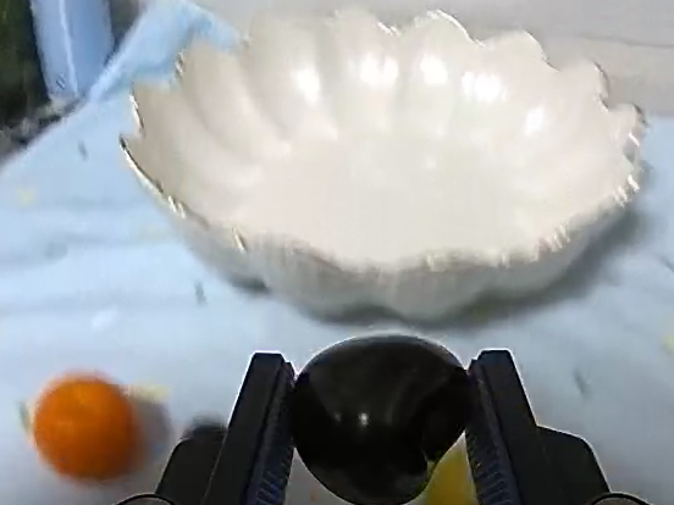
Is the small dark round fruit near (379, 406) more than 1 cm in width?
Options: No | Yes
Yes

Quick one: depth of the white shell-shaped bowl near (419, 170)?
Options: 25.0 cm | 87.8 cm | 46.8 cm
46.8 cm

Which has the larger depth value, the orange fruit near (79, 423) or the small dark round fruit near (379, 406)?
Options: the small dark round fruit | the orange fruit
the orange fruit

